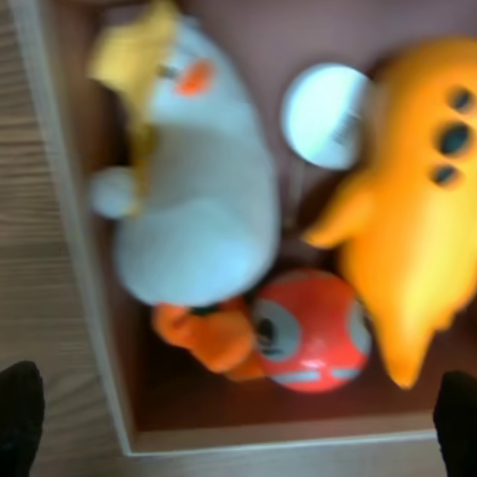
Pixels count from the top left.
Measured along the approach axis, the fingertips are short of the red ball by 0.095 metres.
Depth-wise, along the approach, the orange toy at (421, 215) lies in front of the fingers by 0.100 metres.
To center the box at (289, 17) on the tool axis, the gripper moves 0.023 metres to the right and 0.064 metres up.
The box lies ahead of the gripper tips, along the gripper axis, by 0.175 metres.
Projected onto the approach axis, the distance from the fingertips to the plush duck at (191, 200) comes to 0.102 metres.
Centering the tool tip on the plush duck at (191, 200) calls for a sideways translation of 0.020 metres to the left.
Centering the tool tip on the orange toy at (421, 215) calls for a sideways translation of 0.074 metres to the right.
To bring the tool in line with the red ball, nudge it right.
